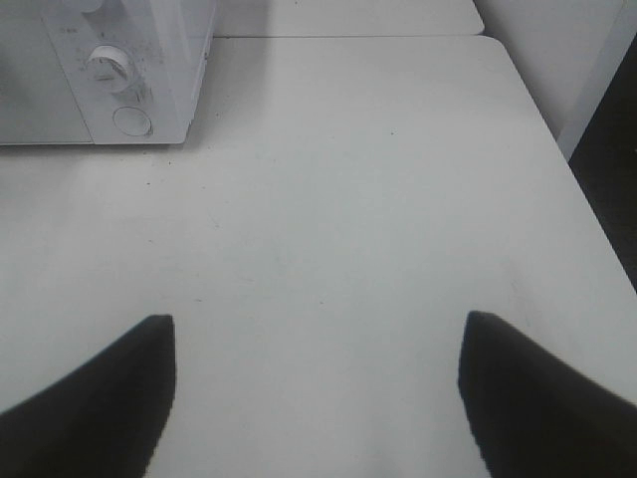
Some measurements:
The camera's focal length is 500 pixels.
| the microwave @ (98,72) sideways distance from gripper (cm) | 18.1 left |
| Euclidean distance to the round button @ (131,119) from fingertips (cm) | 43.2 |
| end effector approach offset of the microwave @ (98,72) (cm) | 35.0 |
